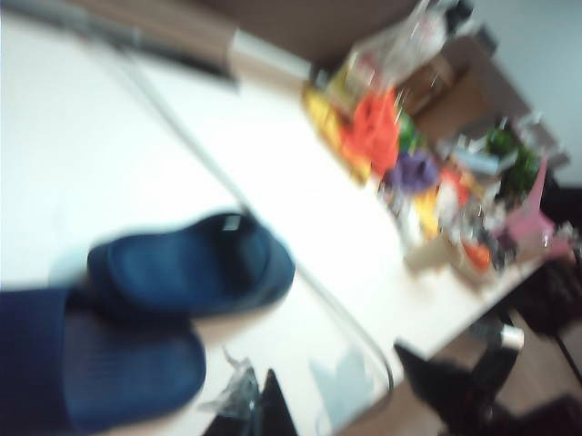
[request] Estimate the camera's range to the spot at pixel (496, 80).
[reply] Around 134 cm
[request] Is it the spot at pixel (476, 147) or the spot at pixel (275, 67) that's farther from the camera?
[reply] The spot at pixel (476, 147)
[request] quick q: the spot at pixel (356, 62) farther from cam than the spot at pixel (466, 46)?
[reply] No
[request] The spot at pixel (455, 297) is it farther from camera than the spot at pixel (259, 20)?
[reply] Yes
